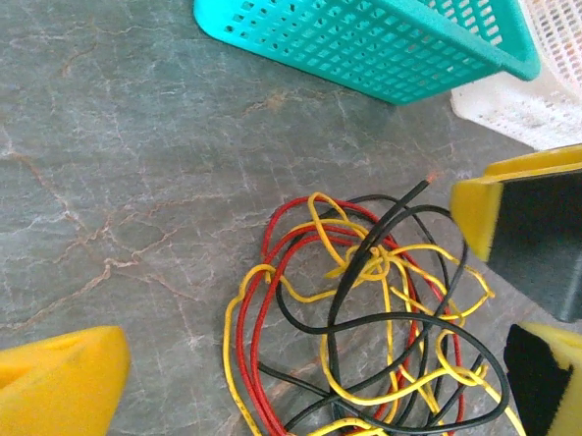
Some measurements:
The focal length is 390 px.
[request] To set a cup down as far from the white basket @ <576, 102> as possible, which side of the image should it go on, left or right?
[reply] left
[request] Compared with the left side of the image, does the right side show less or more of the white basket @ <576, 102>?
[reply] more
